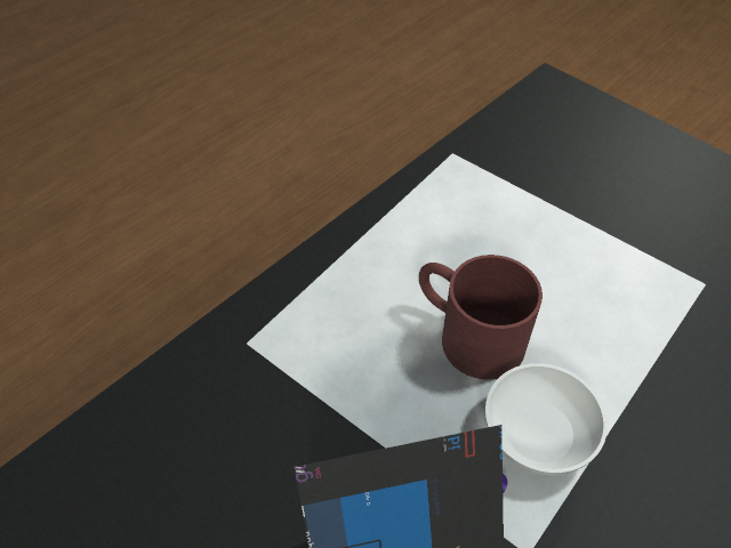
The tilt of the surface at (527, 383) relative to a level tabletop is 55 deg.
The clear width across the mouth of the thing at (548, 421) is 90 mm.
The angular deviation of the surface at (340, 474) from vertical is 26 deg.
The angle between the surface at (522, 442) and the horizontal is 0 deg.
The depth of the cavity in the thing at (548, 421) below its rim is 28 mm.
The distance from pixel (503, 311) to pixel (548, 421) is 115 mm.
